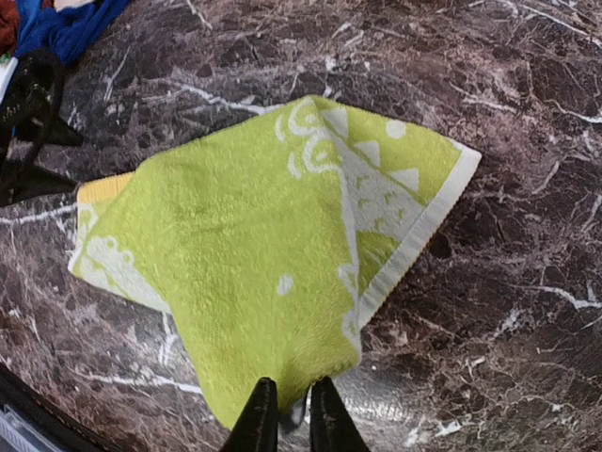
Tell me whether point (67, 330) is closer to the camera than point (266, 218).
no
Given point (246, 427) and point (344, 126), return the one closer to the camera.
point (246, 427)
is the camera less than 400 millimeters away from point (213, 71)
yes
i need the depth for point (536, 37)
211 millimeters
Camera distance of point (89, 277)?
243 millimeters
